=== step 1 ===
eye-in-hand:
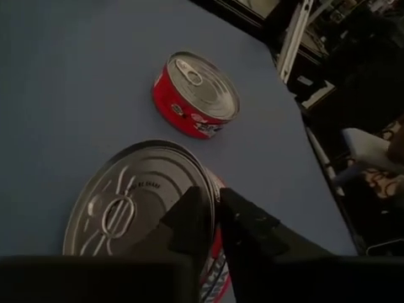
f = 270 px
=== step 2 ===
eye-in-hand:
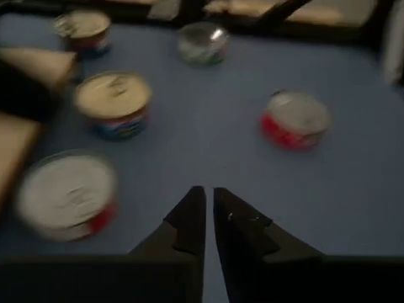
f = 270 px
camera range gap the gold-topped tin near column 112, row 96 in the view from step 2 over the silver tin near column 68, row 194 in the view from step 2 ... 81 mm
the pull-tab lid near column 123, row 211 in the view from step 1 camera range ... 123 mm
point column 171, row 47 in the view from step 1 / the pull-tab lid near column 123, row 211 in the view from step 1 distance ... 251 mm
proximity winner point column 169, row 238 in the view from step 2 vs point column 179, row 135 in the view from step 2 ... point column 169, row 238 in the view from step 2
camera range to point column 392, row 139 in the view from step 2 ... 398 mm
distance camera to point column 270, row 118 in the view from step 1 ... 372 mm
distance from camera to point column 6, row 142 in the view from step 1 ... 157 mm
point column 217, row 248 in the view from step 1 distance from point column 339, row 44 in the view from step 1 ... 677 mm
